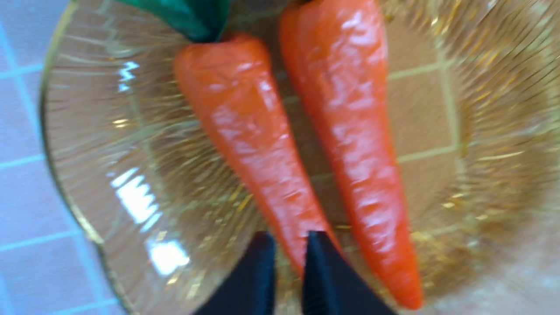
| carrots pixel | (254, 139) |
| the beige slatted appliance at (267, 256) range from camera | Not in the image. |
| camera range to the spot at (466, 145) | 19.3 cm. |
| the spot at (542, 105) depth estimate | 18.7 cm. |
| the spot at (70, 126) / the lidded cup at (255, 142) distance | No lidded cup in view. |
